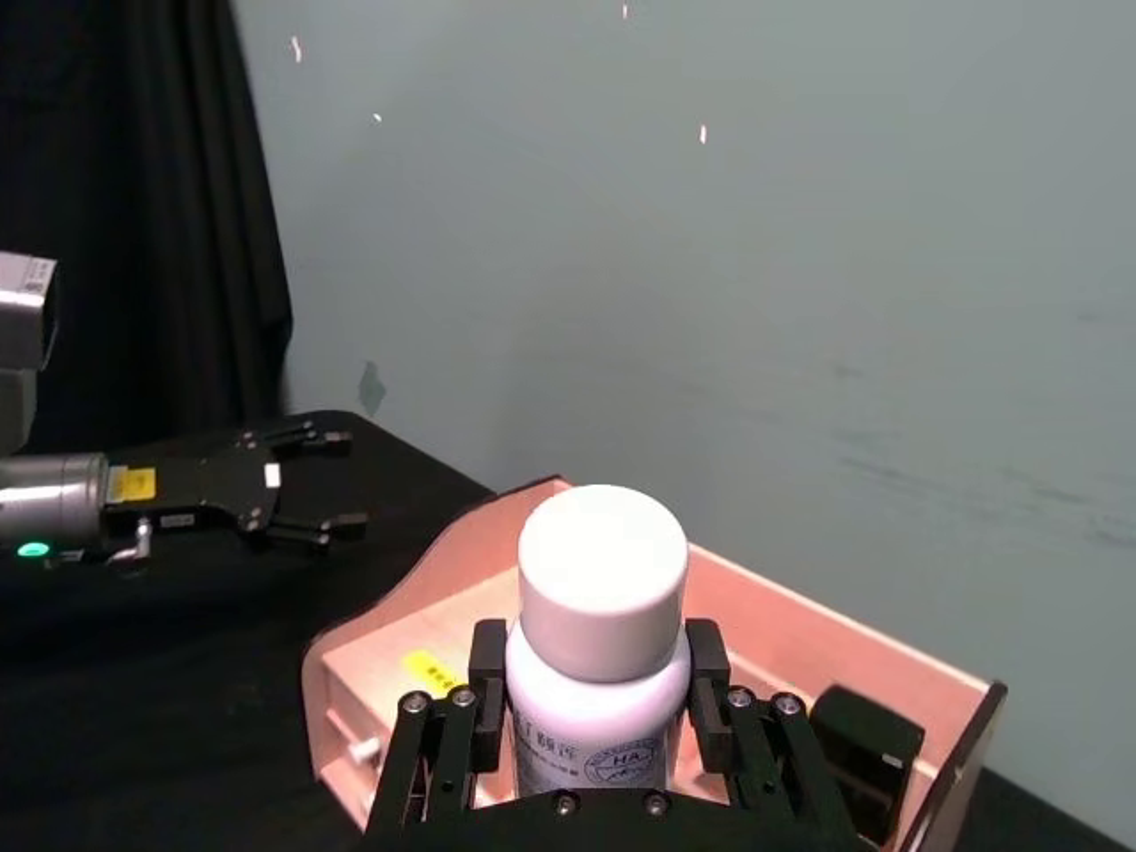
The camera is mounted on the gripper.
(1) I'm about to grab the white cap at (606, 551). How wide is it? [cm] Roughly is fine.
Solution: ~3 centimeters
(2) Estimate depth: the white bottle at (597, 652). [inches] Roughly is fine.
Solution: ~5 inches
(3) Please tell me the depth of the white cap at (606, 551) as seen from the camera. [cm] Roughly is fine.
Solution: ~13 centimeters
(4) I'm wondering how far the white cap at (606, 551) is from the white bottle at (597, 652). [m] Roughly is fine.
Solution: ~0.02 meters
